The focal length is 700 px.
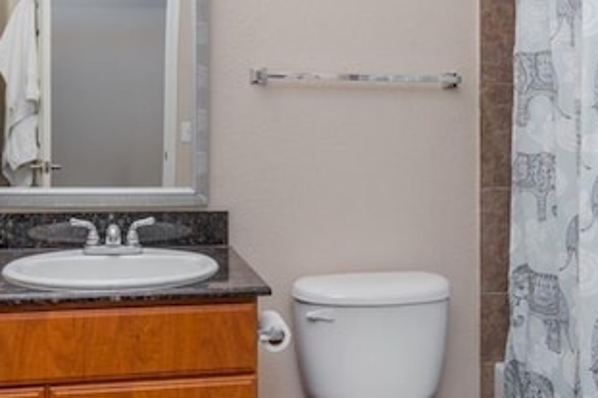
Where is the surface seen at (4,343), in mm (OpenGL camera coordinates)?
(-609, -295, -1455)

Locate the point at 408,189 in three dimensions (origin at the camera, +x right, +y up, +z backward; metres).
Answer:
(0.34, 0.03, -2.20)

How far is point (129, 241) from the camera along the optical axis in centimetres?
189

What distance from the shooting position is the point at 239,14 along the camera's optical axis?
202 cm

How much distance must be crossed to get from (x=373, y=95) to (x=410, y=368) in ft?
2.63

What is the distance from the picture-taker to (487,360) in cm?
231

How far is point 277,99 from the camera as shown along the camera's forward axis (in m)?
2.07

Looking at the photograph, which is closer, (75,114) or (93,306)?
(93,306)

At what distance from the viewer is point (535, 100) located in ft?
6.56

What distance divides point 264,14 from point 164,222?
68cm

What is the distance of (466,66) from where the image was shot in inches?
87.1

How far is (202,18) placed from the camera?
1.97 meters

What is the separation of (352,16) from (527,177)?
704 millimetres

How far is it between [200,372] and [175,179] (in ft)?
2.08

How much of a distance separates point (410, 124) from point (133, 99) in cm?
85

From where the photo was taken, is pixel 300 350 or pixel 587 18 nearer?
pixel 587 18

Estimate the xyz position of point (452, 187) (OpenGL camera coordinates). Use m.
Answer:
(0.48, 0.04, -2.24)

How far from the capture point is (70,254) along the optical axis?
1.83m

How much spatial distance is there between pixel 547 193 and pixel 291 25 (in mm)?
872

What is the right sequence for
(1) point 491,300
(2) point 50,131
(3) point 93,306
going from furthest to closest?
(1) point 491,300 → (2) point 50,131 → (3) point 93,306

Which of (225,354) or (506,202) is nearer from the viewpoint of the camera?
(225,354)

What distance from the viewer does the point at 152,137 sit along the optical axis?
6.51ft

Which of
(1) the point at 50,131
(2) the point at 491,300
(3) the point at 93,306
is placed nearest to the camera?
(3) the point at 93,306
